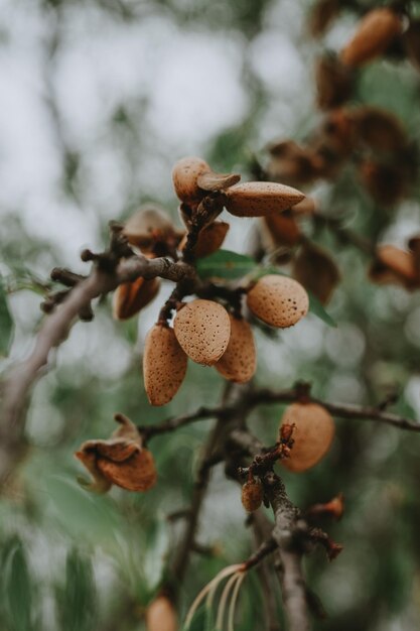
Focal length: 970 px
The image puts the narrow green leaf at (226, 265) at a depth of 16.7 inches.
